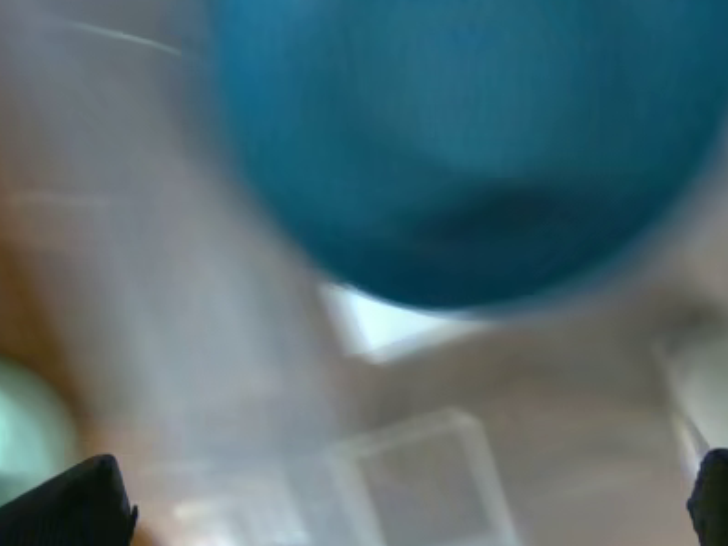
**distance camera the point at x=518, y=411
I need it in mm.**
299 millimetres

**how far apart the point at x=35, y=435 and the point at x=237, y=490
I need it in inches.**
4.3 inches

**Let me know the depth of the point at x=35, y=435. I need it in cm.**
32.4 centimetres

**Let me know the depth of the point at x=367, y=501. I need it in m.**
0.314 metres

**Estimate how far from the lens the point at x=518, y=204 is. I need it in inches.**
9.9 inches

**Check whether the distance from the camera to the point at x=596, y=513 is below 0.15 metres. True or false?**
False

